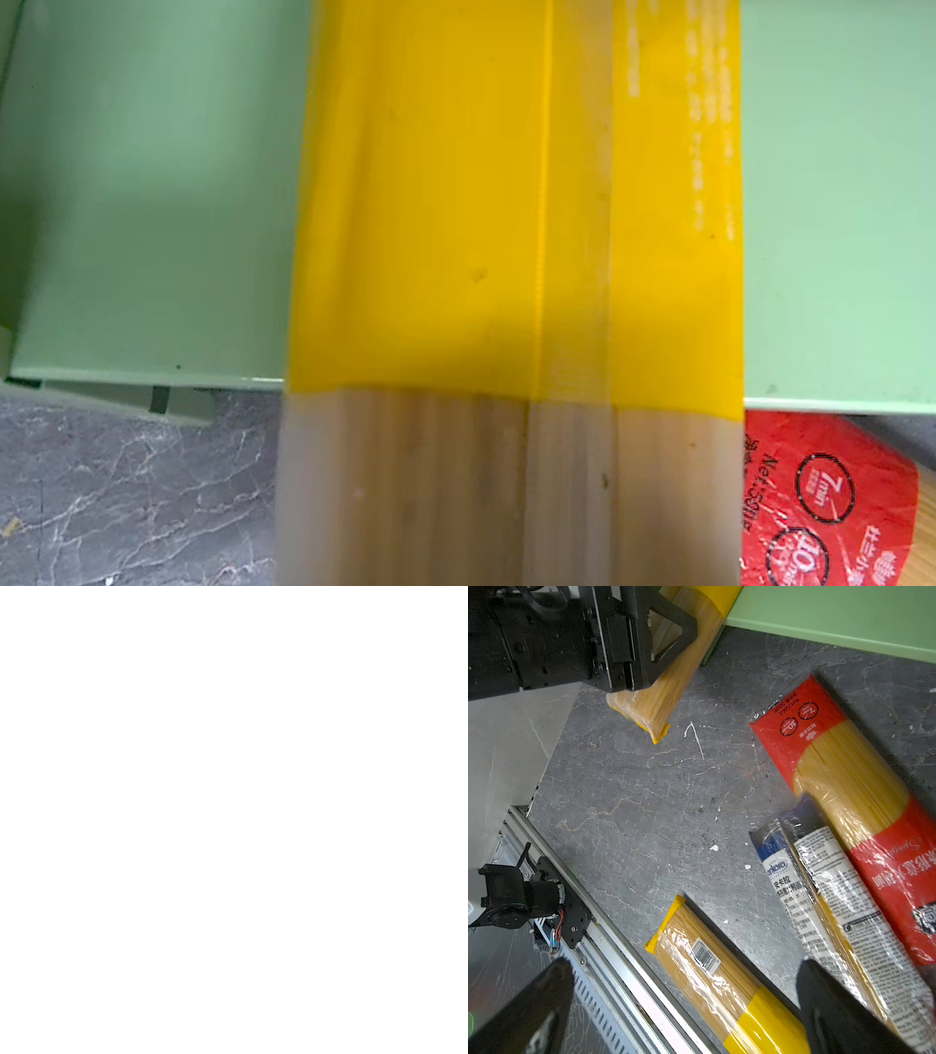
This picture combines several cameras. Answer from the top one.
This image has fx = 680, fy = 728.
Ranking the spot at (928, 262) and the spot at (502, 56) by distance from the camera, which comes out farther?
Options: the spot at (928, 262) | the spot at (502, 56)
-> the spot at (928, 262)
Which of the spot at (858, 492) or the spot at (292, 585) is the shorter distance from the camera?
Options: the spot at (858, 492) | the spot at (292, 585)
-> the spot at (292, 585)
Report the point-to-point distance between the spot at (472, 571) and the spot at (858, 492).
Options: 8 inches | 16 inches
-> 8 inches
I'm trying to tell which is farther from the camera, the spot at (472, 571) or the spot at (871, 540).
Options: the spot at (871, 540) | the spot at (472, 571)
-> the spot at (871, 540)
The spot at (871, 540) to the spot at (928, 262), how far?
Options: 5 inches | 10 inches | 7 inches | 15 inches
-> 5 inches
